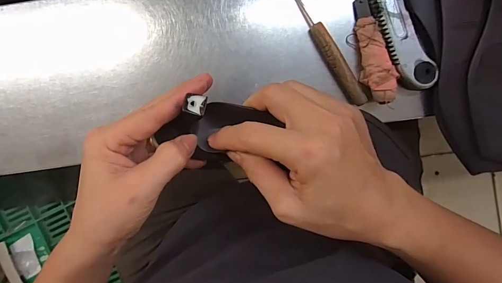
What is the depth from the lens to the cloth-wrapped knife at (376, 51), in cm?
34.8
